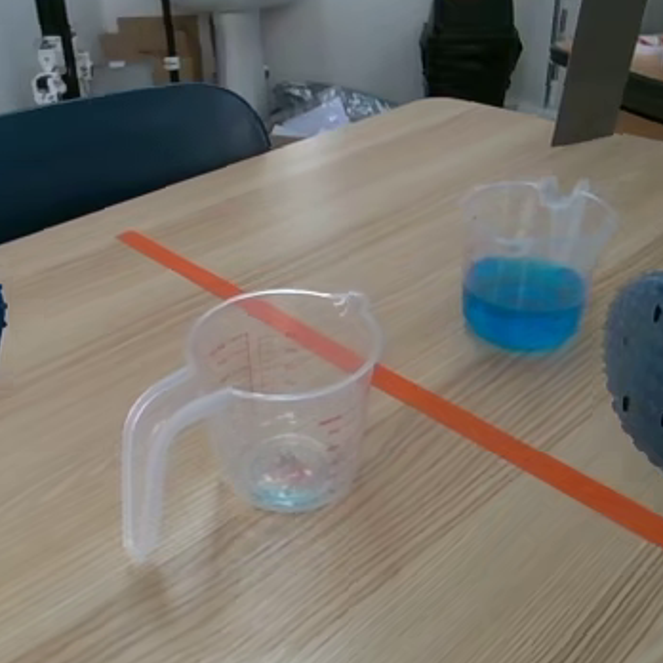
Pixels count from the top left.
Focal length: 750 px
Query: If this photo were flipped top-to-bottom, on which side would the blue solution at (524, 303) appear, left or right?
Result: Right.
Query: If someone blew on the blue solution from the side facing away from the middle of the photo, which way would it drift in the image, left or right?
Result: Left.
